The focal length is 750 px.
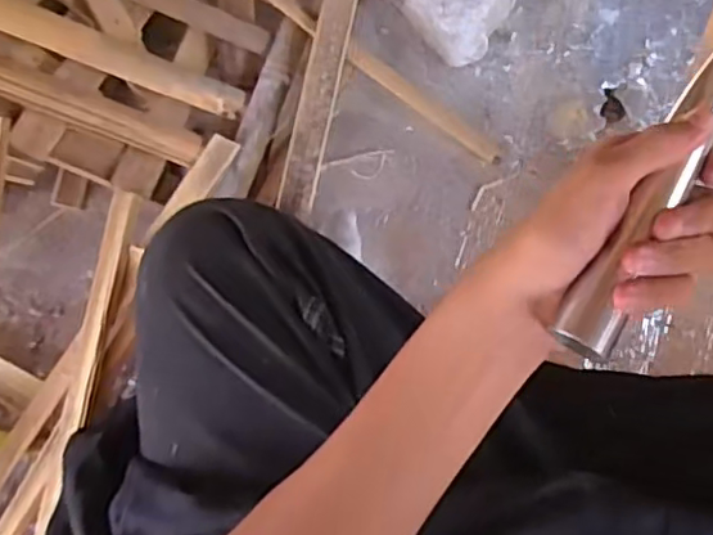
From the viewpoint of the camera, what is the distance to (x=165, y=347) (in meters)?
0.579

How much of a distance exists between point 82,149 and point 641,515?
2.027 feet

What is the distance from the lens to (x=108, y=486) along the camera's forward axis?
60.2cm

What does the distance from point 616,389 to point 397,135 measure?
1.143ft

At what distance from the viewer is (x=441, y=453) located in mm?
387

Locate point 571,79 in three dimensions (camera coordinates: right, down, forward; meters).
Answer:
(0.236, -0.208, 0.784)

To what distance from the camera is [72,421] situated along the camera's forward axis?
750 millimetres

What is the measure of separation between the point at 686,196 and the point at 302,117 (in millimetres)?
493

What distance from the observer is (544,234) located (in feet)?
1.103

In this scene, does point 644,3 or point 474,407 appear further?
point 644,3

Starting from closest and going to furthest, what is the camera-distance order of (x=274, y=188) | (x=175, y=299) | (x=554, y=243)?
1. (x=554, y=243)
2. (x=175, y=299)
3. (x=274, y=188)

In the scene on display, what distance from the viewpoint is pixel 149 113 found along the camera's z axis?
0.801 meters

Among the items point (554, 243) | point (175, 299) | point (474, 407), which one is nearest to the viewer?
point (554, 243)

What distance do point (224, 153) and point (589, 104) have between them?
1.267 feet

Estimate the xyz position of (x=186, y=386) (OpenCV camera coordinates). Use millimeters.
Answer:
(-114, 80, 570)

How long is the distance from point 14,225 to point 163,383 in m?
0.363

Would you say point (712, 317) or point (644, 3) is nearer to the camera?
point (712, 317)

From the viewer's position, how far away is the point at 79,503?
616mm

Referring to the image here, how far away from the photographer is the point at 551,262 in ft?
1.112

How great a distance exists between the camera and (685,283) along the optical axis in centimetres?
34.2

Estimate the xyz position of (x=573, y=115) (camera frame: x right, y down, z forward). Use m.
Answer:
(0.235, -0.165, 0.772)

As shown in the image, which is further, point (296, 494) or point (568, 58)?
point (568, 58)

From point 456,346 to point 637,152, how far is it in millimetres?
128
